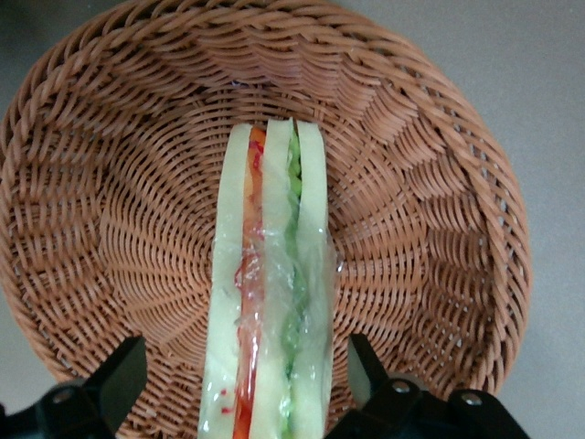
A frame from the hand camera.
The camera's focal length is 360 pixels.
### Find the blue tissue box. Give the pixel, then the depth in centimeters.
I can't see the blue tissue box here.

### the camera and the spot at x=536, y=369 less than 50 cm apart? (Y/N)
Y

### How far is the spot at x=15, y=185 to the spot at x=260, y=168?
14.1 cm

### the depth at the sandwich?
13.6 cm

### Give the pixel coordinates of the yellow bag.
I don't see any yellow bag in this image.

